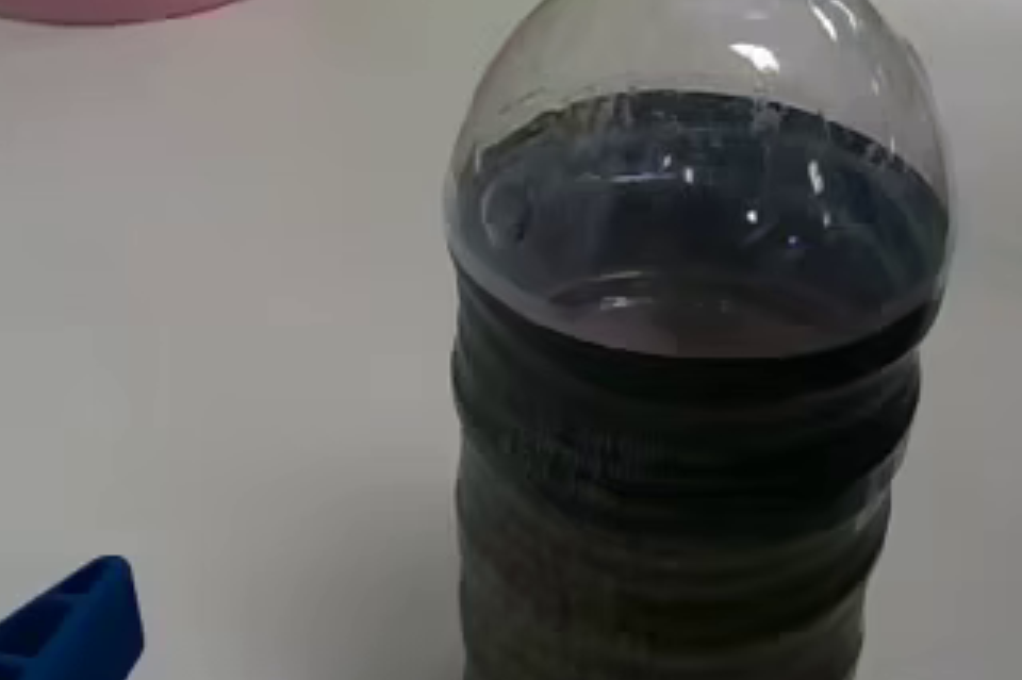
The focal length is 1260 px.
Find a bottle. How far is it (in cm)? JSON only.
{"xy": [697, 320], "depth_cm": 14.7}
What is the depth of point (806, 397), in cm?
15.4
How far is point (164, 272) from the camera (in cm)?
36.0
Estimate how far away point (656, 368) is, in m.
0.150
